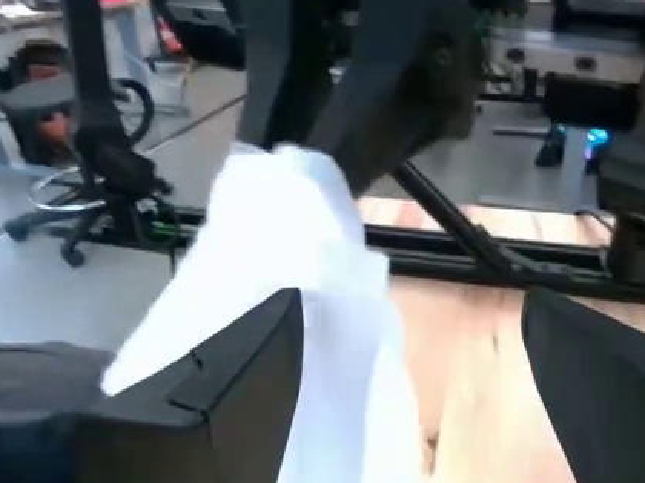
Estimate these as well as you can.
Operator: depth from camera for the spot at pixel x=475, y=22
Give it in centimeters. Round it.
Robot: Somewhere near 13 cm.
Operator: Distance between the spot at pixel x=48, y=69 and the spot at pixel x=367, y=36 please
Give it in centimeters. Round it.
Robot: Straight line: 287 cm.
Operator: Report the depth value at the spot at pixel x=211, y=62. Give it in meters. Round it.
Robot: Roughly 0.21 m.
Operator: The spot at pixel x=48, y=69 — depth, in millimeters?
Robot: Around 2540 mm.
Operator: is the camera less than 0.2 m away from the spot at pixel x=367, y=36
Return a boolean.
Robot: True
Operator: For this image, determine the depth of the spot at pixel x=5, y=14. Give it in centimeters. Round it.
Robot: The spot at pixel x=5, y=14 sits about 231 cm away.
